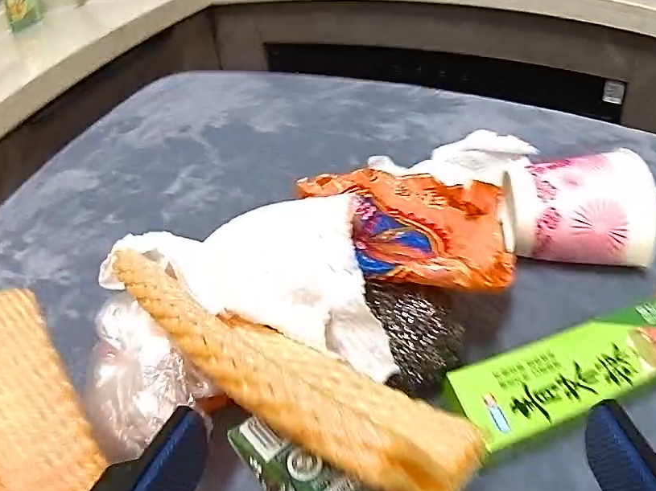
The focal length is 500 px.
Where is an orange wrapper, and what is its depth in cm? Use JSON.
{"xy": [436, 227], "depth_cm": 22.9}
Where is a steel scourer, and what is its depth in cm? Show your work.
Location: (420, 331)
Edges: (407, 285), (435, 395)
Span in pixels = sqrt((435 - 407)^2 + (395 - 285)^2) = 114 px
Real span: about 5.0 cm
Depth = focal length * real span / span in pixels = 500 * 5.0 / 114 = 21.9 cm
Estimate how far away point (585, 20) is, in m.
0.568
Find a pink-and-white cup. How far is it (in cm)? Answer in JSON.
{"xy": [589, 210], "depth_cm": 26.2}
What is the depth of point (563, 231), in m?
0.265
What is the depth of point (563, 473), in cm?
20.4
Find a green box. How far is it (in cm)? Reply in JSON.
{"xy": [589, 363], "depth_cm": 21.1}
